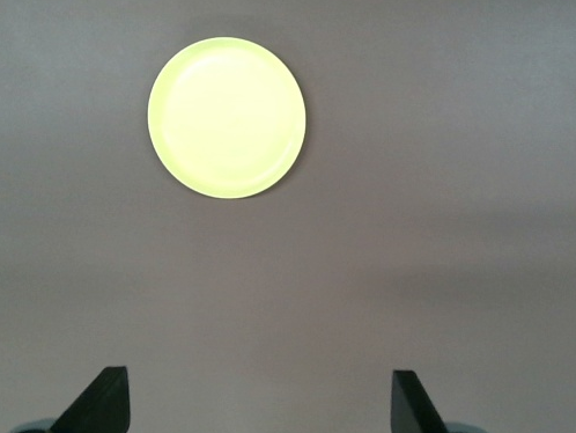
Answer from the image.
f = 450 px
1. What is the distance between the camera and the surface at (x=58, y=222)? A rough figure will do. Say it as you would aloud.
fifty-eight centimetres
2. What is the distance between the camera and the surface at (x=209, y=284)? A rough figure will do. Say it as you would aloud.
fifty-nine centimetres
3. What is the distance between the camera and the surface at (x=48, y=28)? A rough figure will do. Say it as you would aloud.
fifty-three centimetres
4. What is the distance between the camera and the surface at (x=96, y=387)? A rough figure will do. Say it as you would aloud.
thirteen centimetres
5. What is the distance between the camera and the surface at (x=479, y=401)? A rough figure will do. Say it as you would aloud.
sixty-two centimetres
6. What is the distance between the camera and the surface at (x=119, y=332)? A rough figure will do. Say it as you would aloud.
sixty-one centimetres
